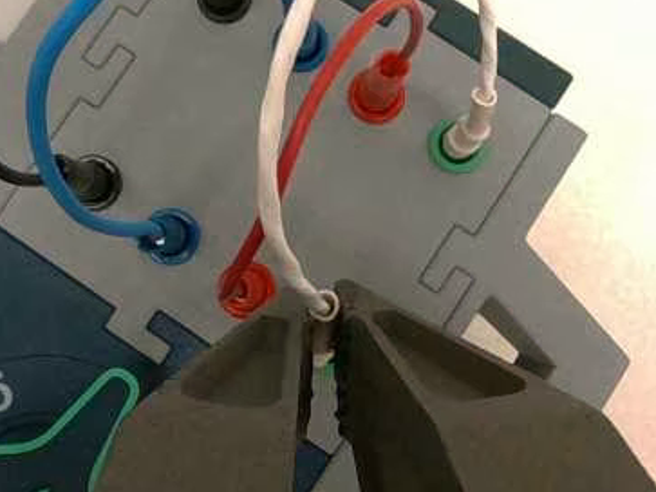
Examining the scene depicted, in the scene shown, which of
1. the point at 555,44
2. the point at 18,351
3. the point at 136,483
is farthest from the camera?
the point at 555,44

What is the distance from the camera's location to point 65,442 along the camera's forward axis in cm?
16.2

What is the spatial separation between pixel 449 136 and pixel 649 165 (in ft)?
0.425

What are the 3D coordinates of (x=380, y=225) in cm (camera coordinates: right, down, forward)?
(1.2, -0.5, 18.7)

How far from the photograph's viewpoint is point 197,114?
18.5cm

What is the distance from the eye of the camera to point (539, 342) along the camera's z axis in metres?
0.189

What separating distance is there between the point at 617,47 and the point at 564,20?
21mm

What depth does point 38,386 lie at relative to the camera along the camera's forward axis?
181mm

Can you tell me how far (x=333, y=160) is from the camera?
18.7 centimetres

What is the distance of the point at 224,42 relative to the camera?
0.186 metres

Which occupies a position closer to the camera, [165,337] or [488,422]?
[488,422]

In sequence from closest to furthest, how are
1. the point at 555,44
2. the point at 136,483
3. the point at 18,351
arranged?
the point at 136,483 → the point at 18,351 → the point at 555,44

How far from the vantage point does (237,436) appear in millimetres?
81

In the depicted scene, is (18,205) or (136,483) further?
(18,205)

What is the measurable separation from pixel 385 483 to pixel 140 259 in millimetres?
95

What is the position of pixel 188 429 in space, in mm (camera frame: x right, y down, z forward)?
(-15, 19, 82)

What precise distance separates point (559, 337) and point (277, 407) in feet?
0.386

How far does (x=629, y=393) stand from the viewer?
27.8 centimetres

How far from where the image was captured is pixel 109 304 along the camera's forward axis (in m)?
0.183

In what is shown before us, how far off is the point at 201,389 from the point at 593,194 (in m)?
0.220

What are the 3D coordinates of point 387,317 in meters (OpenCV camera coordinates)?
(0.009, 0.011, 0.119)

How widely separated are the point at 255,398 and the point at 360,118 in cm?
10.9
